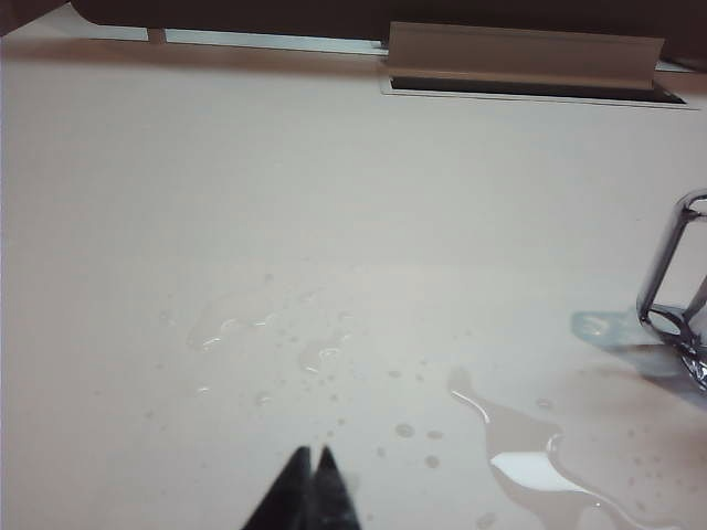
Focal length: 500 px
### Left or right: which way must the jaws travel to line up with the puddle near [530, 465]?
right

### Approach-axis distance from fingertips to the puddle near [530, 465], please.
approximately 9.3 centimeters

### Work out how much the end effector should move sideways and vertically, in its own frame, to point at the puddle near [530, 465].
right 8.5 centimeters, down 11.2 centimeters

